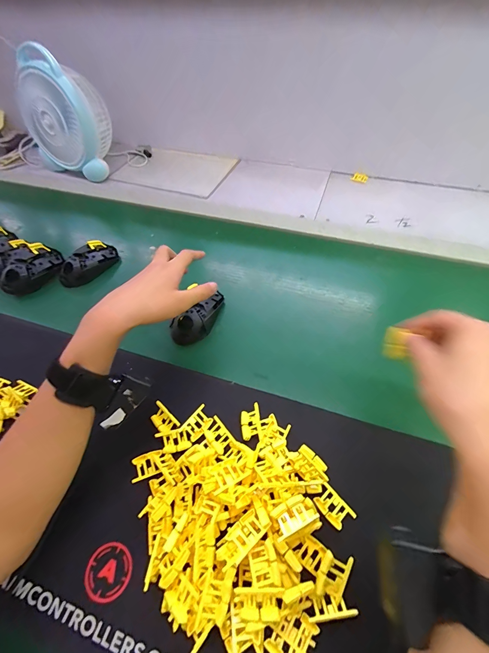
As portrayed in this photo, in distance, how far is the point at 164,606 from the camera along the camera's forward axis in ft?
0.902

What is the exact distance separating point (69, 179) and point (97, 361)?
0.733 metres

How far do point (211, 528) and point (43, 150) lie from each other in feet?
3.243

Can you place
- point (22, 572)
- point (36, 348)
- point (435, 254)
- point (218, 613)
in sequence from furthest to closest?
point (435, 254), point (36, 348), point (22, 572), point (218, 613)

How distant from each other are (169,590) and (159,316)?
0.270 m

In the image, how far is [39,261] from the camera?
21.36 inches

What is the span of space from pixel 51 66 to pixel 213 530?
950 mm

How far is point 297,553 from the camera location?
0.956 feet

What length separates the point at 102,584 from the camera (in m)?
0.298

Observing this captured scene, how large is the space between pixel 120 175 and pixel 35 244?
1.254 feet

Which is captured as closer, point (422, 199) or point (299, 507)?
point (299, 507)

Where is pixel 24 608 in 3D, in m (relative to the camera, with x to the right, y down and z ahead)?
(-0.218, 0.280, 0.290)

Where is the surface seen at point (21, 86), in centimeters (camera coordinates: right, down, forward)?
(-48.7, -52.4, 63.8)

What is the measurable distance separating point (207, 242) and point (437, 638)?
641 mm

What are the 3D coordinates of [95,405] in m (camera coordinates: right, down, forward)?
(-0.158, 0.084, 0.309)

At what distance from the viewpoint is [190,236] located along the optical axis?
64.9cm

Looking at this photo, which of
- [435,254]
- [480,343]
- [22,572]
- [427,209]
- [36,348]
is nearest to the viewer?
[480,343]

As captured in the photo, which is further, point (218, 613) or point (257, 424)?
point (257, 424)

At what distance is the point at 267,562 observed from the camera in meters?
0.276

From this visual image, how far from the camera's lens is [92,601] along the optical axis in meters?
0.291

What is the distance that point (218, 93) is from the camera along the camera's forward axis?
1.248 meters

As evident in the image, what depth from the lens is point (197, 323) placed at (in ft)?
1.503

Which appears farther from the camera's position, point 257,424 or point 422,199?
point 422,199
